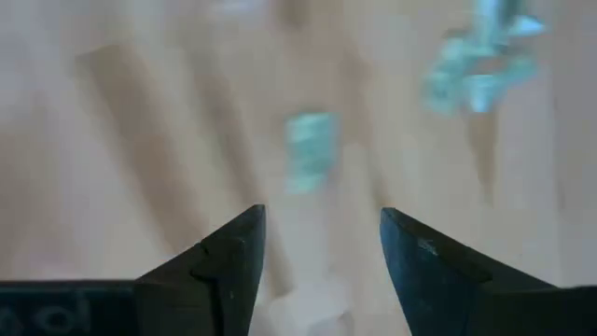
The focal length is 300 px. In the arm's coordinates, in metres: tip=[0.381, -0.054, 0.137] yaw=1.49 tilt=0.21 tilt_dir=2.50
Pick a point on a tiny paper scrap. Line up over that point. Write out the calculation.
Tiny paper scrap: at (312, 127)
Going straight down, the gripper lands at: (295, 165)
Error right in the picture ≈ 0.014 m
Error up in the picture ≈ 0.031 m
Picture right, in the arm's axes = (cos(yaw), sin(yaw)) = (cos(1.49), sin(1.49)) = (0.081, 0.997)
Picture up, in the arm's axes = (-sin(yaw), cos(yaw)) = (-0.997, 0.081)
Move = error right × picture right + error up × picture up = 0.014 × (0.081, 0.997) + 0.031 × (-0.997, 0.081) = (-0.030, 0.016) m
Target = tip + move = (0.381, -0.054) + (-0.030, 0.016) = (0.351, -0.038) m
Distance to move = √((-0.030)² + 0.016²) = 0.034 m
Lined up already (within 0.02 m)? 0.034 ≥ 0.02, so no
